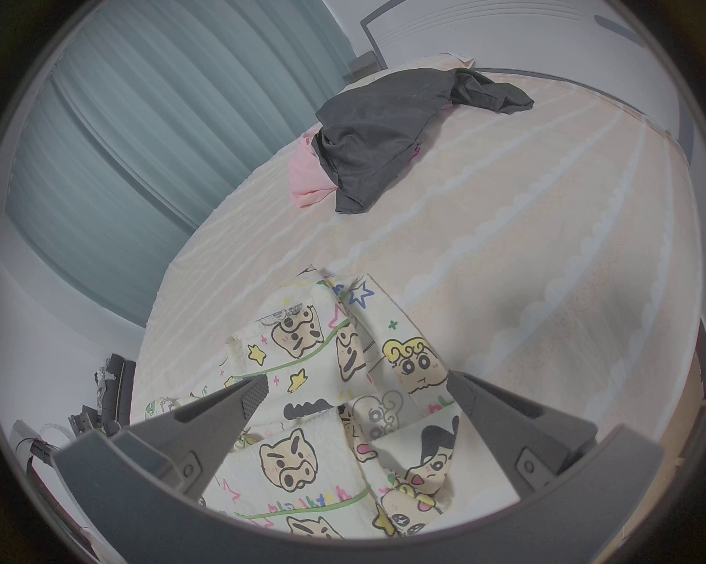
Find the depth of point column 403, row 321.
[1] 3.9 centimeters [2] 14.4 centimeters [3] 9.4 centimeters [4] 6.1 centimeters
2
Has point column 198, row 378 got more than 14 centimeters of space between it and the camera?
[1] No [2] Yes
2
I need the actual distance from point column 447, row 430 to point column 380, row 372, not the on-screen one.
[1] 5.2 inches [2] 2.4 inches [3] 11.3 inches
2
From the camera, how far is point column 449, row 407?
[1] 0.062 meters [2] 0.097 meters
2
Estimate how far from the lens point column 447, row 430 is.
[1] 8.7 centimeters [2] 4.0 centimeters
1
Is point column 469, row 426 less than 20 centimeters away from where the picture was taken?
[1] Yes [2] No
1
